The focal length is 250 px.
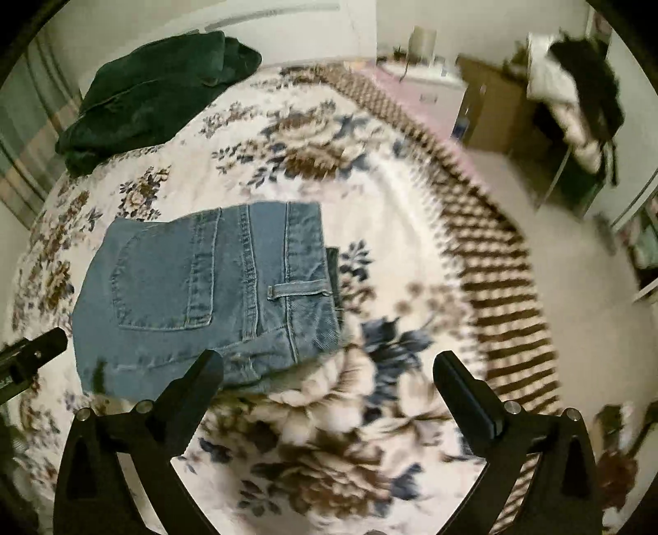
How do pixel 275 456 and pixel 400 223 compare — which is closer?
pixel 275 456

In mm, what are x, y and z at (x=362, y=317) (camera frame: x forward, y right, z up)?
(383, 56, -60)

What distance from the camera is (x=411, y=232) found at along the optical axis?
45.6 centimetres

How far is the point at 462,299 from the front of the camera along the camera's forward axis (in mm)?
387

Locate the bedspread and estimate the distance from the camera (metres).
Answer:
(411, 231), 0.459 metres

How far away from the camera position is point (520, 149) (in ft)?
3.56

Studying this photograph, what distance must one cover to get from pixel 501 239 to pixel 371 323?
0.34 m

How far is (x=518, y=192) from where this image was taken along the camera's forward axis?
998mm

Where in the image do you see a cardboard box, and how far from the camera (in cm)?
(493, 111), 89.7 cm

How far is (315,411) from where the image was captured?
1.050 feet

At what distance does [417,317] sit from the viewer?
0.38 metres

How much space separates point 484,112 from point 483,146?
23.8 cm

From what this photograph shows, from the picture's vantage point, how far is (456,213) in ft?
1.55

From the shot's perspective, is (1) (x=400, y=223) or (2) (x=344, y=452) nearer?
(2) (x=344, y=452)

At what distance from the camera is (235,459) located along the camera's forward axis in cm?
28.6

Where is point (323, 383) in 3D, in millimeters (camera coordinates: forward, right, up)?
(338, -4, -150)

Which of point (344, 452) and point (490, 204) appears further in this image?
point (490, 204)

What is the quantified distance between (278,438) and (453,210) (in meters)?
0.53

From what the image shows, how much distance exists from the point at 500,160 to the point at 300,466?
1659mm
